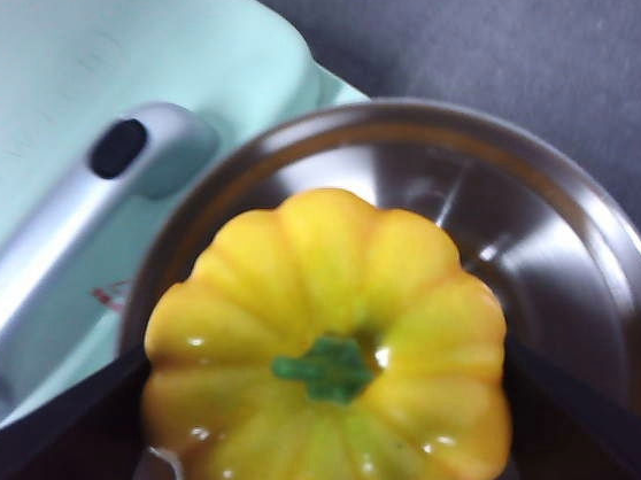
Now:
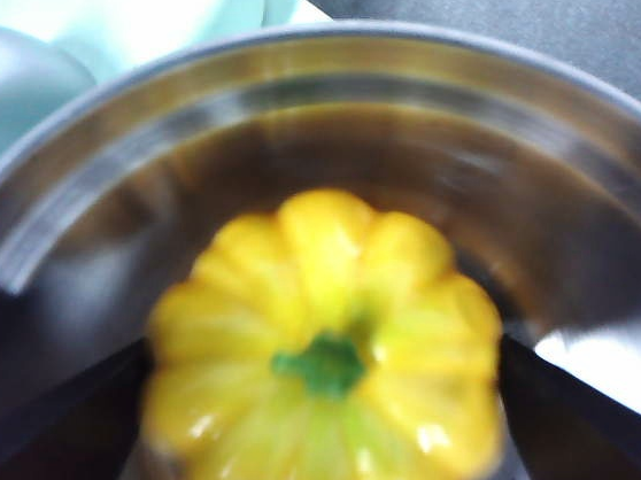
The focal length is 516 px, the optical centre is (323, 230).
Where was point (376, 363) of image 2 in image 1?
moved
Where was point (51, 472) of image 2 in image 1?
on the gripper
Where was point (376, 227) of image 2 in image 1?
moved
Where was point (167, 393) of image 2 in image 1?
moved
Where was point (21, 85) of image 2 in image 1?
[187, 141]
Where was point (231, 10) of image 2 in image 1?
[303, 93]
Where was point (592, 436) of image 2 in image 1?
on the gripper
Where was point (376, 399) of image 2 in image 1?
moved
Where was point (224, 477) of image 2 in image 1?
moved
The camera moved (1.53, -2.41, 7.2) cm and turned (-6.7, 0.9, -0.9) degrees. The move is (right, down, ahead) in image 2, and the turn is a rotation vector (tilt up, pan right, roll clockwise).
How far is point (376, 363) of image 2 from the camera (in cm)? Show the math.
Same point in image 1: it moved, so can't triangulate
Estimated depth ≈ 9.0 cm
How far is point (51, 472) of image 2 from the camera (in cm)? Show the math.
Same point in image 1: it moves with the camera, so can't triangulate
Estimated depth ≈ 8.4 cm
